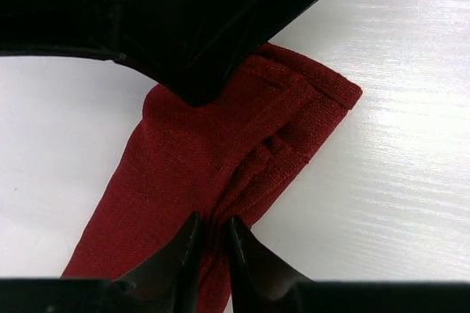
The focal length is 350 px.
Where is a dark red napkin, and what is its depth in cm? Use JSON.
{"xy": [203, 152], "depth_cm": 15.6}
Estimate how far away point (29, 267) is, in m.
0.224
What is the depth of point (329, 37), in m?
0.151
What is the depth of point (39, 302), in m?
0.033
